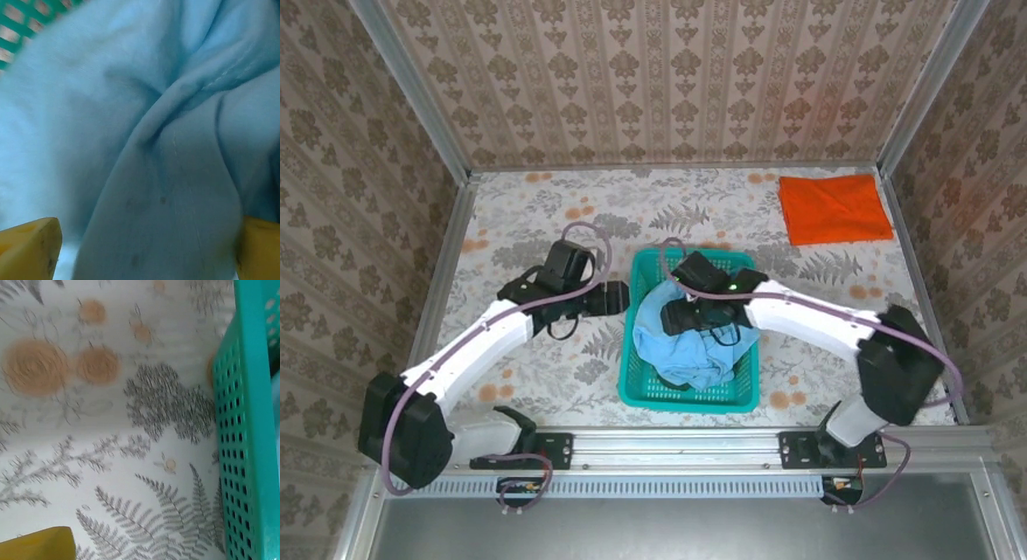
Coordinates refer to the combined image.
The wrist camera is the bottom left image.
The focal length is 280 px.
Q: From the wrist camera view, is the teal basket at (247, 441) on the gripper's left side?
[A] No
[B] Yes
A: [A] No
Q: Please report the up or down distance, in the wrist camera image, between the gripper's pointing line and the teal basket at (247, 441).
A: 0.5 in up
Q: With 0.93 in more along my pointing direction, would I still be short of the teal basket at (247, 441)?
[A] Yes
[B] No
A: [A] Yes
